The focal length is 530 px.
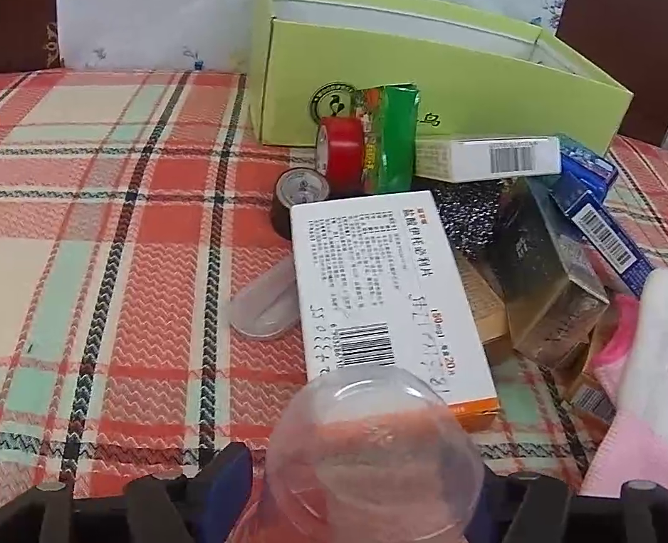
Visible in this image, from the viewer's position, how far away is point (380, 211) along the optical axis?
9.38 inches

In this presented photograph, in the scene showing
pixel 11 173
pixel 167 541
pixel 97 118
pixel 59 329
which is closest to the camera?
pixel 167 541

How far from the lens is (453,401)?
17.8 centimetres

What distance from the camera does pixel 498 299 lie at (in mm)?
236

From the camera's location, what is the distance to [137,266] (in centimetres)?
24.4

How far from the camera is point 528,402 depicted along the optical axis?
0.715 ft

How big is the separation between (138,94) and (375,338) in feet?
1.009

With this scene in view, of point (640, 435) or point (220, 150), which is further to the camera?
point (220, 150)

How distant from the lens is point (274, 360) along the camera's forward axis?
0.217 metres

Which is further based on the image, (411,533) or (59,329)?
(59,329)

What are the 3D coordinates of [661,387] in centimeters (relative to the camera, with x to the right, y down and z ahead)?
(14.0, 4.6, 19.0)

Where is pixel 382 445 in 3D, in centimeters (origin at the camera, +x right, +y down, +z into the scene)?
(1.3, 4.5, 13.3)

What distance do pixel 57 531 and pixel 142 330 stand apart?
0.151 metres

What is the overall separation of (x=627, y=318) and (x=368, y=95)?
0.179 m

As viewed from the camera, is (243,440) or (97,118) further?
(97,118)

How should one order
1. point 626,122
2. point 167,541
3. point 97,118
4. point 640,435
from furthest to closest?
point 626,122
point 97,118
point 640,435
point 167,541

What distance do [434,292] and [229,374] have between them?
0.088 metres

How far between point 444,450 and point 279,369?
98mm

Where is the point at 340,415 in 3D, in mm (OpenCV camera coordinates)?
(2, 39, 140)

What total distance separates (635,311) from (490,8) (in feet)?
1.211

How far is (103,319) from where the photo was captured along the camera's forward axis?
0.215 metres

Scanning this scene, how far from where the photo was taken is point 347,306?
0.674 ft

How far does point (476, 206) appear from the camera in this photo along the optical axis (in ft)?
0.894
